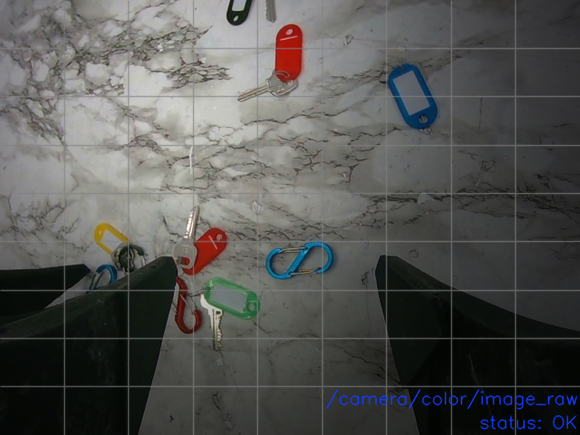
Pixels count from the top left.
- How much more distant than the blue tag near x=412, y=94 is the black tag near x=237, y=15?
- About 6.5 cm.
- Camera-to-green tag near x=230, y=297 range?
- I'd estimate 27.5 cm.
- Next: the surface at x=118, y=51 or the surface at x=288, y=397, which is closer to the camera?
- The surface at x=288, y=397 is closer.
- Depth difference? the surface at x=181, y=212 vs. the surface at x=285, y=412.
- by 5.4 cm
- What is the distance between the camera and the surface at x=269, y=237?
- Looks like 27.2 cm.
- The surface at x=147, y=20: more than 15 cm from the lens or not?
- Yep
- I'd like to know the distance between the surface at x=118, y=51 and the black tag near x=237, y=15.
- approx 14.1 cm
